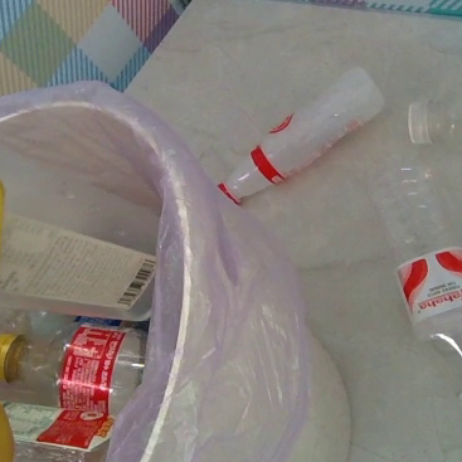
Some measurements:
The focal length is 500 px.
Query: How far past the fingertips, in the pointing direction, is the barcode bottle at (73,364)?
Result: 0.155m ahead.
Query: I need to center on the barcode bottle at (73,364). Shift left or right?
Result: The answer is left.
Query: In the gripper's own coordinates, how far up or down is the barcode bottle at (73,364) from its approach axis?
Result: Move 0.116m down.
